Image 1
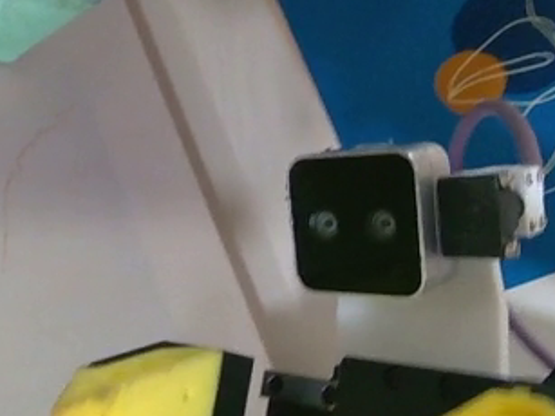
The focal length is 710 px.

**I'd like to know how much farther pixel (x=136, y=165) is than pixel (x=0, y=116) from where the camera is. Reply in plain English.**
It's 151 millimeters farther away.

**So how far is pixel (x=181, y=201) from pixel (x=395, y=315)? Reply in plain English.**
Estimated: 444 millimeters.

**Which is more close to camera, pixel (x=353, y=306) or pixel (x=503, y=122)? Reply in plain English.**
Pixel (x=353, y=306), by the look of it.

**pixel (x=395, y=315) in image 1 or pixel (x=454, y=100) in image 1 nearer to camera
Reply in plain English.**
Pixel (x=395, y=315) in image 1, I think.

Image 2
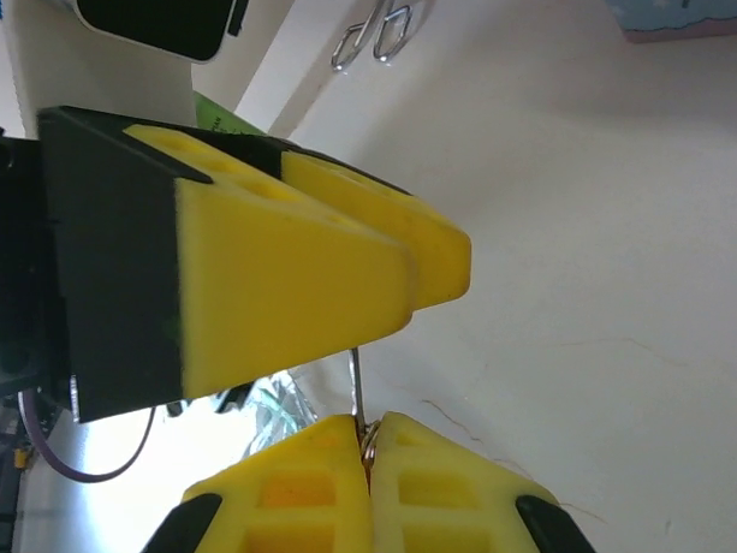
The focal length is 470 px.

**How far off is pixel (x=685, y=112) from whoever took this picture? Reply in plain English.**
Estimated at 193 millimeters.

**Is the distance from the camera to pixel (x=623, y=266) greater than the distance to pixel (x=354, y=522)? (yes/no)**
Yes

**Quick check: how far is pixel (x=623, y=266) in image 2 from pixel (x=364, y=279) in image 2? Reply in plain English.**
approx 154 millimeters

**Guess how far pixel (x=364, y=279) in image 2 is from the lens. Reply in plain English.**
Maybe 76 millimeters.

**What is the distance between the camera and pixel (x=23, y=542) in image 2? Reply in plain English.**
The depth is 682 millimeters.

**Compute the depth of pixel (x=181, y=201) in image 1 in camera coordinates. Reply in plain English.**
Approximately 637 millimeters.

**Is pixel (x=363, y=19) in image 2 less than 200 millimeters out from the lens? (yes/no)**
No

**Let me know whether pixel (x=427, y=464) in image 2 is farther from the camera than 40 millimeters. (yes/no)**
Yes

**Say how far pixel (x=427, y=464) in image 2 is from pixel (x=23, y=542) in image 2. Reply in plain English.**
Straight line: 877 millimeters.

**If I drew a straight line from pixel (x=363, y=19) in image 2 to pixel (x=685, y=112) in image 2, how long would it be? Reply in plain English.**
Close to 326 millimeters.

